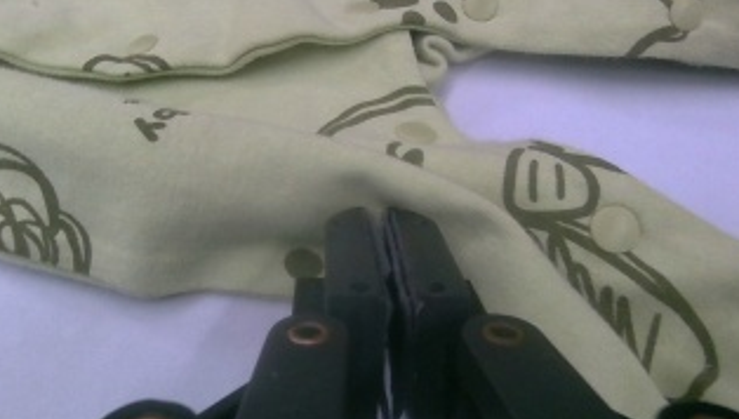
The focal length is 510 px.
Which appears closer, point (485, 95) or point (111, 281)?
point (111, 281)

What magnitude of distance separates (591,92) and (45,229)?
14.6cm

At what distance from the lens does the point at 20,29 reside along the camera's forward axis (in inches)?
5.27

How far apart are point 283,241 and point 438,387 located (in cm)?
3.8

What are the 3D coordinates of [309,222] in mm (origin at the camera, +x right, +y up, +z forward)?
(-11, -2, 93)

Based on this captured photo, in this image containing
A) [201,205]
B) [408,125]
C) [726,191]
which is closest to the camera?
[201,205]

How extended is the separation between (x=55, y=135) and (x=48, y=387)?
1.99 inches

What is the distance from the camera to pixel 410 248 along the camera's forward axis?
0.083 m

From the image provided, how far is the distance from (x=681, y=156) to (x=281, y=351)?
0.415ft

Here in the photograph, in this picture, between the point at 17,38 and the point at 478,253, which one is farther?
the point at 17,38

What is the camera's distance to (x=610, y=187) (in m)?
0.096

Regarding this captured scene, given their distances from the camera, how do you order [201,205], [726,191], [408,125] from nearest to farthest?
1. [201,205]
2. [408,125]
3. [726,191]

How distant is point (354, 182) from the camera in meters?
0.091

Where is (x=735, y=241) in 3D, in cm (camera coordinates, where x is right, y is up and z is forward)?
(6.3, -0.6, 9.4)

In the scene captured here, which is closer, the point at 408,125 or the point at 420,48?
the point at 408,125

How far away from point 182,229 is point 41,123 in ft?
0.143

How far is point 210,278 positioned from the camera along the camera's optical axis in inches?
3.69

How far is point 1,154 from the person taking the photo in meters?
0.105

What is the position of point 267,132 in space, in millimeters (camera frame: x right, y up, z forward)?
(-18, 14, 90)

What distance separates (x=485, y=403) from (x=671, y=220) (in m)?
0.055

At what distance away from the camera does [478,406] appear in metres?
0.064

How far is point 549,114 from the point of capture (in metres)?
0.146

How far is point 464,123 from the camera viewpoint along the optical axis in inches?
5.55
